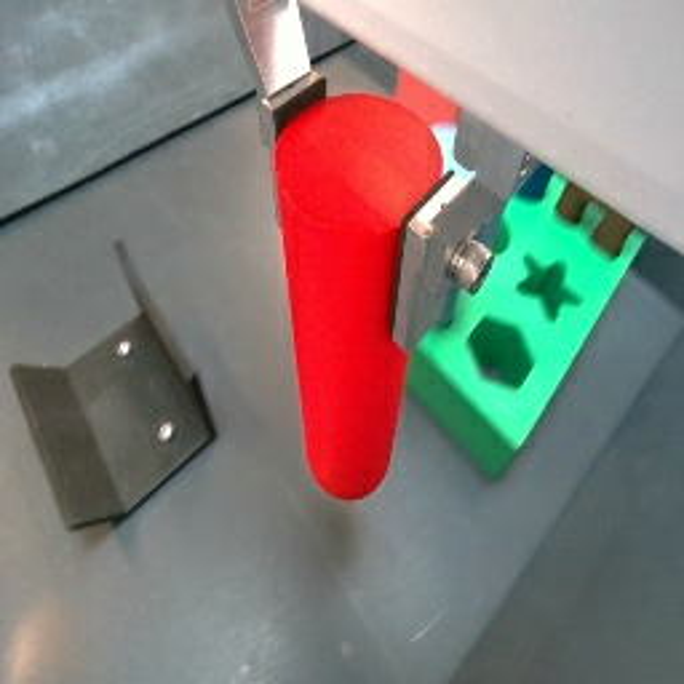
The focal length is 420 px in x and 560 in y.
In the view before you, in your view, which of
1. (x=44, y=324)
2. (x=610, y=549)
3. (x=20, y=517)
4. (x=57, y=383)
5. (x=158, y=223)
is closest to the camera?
(x=610, y=549)

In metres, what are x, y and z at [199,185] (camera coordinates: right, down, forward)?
(-0.151, -0.131, 0.465)

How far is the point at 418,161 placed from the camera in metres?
0.121

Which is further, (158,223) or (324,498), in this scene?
(158,223)

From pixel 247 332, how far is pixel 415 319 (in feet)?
0.917

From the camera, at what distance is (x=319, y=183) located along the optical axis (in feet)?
0.386

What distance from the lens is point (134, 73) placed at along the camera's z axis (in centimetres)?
47.3

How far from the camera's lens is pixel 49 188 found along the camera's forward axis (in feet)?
1.442

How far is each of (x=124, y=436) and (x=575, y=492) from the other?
0.360 m

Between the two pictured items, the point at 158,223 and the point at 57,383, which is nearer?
the point at 57,383

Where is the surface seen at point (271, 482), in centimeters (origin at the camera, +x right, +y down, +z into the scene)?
(-4.9, 8.2, 32.5)

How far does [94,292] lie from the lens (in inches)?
15.59

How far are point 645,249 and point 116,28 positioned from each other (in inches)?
23.44

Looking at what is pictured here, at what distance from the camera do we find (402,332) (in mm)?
131

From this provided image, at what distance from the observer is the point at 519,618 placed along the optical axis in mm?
273

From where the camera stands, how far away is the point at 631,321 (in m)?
0.408

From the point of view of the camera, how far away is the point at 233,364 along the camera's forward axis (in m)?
0.369

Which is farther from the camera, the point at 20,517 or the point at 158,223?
the point at 158,223

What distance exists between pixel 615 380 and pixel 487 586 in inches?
7.79

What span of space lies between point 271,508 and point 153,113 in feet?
1.239

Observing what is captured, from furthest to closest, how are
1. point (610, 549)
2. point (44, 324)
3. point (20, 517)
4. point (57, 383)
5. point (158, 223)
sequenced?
point (158, 223) > point (44, 324) > point (57, 383) > point (20, 517) > point (610, 549)

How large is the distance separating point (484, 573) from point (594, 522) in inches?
3.23

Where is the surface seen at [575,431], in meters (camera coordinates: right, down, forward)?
(0.207, 0.058, 0.354)
